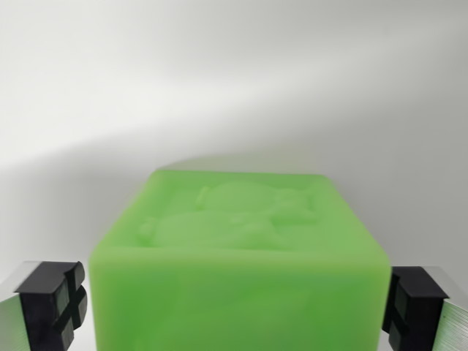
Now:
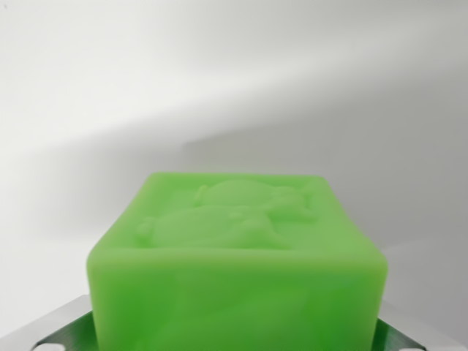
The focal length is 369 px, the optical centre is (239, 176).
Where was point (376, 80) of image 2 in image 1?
[418, 76]
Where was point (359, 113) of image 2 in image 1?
[394, 120]
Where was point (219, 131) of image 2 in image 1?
[211, 143]
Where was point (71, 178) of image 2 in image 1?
[20, 204]
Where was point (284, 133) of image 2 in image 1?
[296, 146]
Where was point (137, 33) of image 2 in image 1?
[100, 13]
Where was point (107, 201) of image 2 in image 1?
[67, 232]
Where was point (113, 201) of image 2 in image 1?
[76, 232]
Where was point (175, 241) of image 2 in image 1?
moved
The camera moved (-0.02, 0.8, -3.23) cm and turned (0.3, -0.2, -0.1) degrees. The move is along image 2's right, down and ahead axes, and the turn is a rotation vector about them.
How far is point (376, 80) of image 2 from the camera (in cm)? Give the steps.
In image 1: (418, 76)
Lens distortion: small
With the camera's turn undone = (418, 76) rotated by (-0.3, 0.2, 0.1) degrees = (420, 78)
Parallax in x = 420 - 376 = 44 px
Pixels from centre = 420 - 239 = 181 px
Depth = (focal length * move right - pixels from centre * move ahead) / parallax = (369 * (-0.02) - 181 * (-3.23)) / 44 = (-7.38 - (-584.63)) / 44 = 577.25 / 44 = 13.1 cm
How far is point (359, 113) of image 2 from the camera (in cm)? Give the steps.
In image 1: (394, 120)
Lens distortion: small
With the camera's turn undone = (394, 120) rotated by (-0.3, 0.2, 0.1) degrees = (395, 122)
Parallax in x = 395 - 359 = 36 px
Pixels from centre = 395 - 239 = 156 px
Depth = (focal length * move right - pixels from centre * move ahead) / parallax = (369 * (-0.02) - 156 * (-3.23)) / 36 = (-7.38 - (-503.88)) / 36 = 496.5 / 36 = 13.8 cm
